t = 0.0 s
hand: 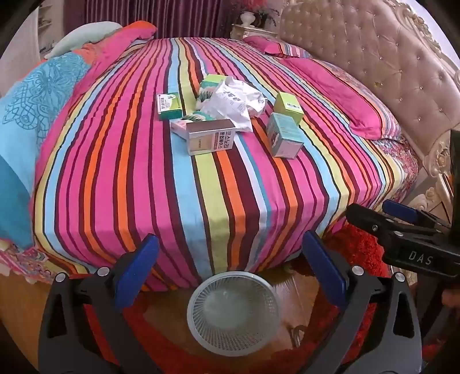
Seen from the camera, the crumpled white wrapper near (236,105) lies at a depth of 0.304 meters.
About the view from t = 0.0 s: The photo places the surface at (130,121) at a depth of 0.324 meters.
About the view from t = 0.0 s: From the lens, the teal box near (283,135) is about 0.287 meters away.
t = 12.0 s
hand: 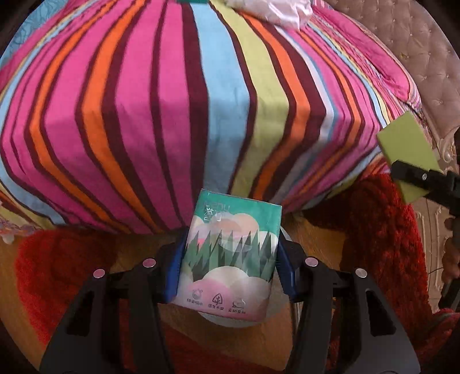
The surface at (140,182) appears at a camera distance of 0.167 meters.
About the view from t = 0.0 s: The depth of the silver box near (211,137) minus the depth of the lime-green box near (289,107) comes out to -0.070 meters.
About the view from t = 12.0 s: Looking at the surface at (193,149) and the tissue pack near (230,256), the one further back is the surface at (193,149).
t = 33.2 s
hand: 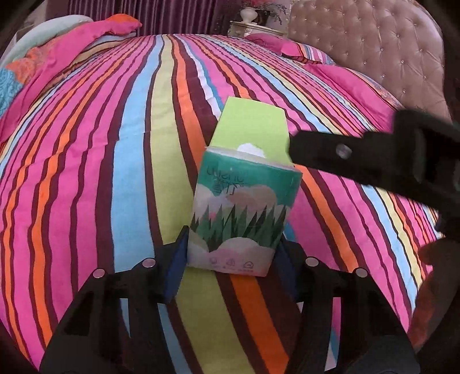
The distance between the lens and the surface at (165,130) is 0.173 meters.
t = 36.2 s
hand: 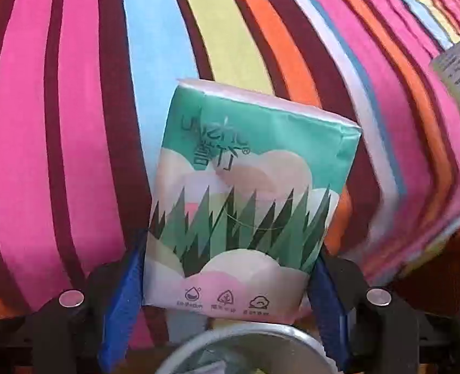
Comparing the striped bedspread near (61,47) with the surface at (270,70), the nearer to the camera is the striped bedspread near (61,47).
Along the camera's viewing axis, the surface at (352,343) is 0.066 meters out.
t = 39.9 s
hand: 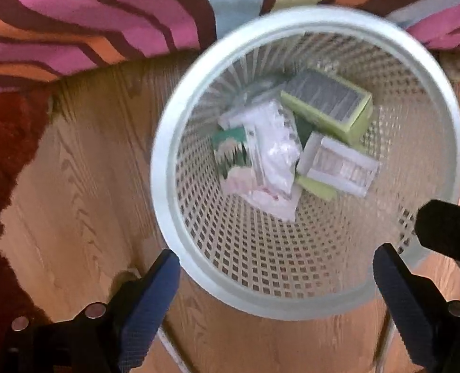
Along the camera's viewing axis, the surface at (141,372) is 0.525 meters out.
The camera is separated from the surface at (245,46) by 0.161 meters.
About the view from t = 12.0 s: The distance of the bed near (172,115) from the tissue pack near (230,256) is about 0.100 meters.
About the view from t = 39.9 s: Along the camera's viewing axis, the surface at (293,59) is 0.236 meters out.
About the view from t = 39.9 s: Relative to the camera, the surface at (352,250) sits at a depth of 0.277 meters.
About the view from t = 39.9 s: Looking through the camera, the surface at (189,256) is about 0.207 meters away.
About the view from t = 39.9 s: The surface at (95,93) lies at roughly 0.368 meters from the camera.
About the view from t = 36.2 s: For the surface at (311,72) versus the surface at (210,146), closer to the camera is the surface at (210,146).
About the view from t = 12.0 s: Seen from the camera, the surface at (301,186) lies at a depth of 0.275 meters.
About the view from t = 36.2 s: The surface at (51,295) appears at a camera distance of 0.133 meters.
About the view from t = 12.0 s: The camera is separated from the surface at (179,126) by 0.123 meters.
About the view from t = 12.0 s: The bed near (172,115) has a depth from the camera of 0.116 meters.
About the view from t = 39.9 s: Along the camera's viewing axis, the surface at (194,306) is 0.478 meters out.
